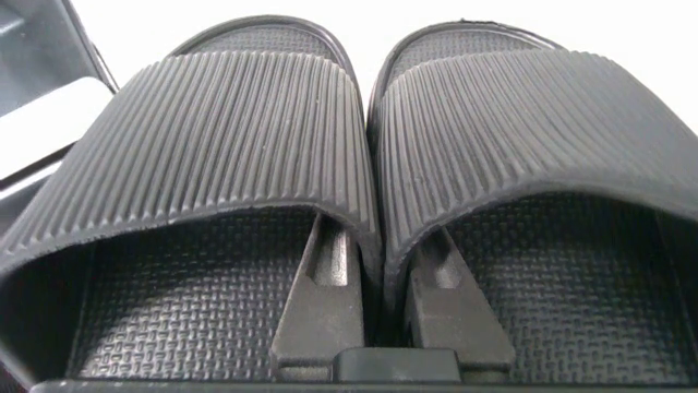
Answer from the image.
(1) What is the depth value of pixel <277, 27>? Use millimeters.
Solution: about 141 millimeters
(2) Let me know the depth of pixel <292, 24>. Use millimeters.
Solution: about 142 millimeters
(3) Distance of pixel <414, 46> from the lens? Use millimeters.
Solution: about 142 millimeters
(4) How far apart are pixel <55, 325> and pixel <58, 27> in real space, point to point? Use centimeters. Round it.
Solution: about 38 centimeters
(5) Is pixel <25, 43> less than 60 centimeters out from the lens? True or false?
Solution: true
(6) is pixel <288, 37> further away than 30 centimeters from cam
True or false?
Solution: false
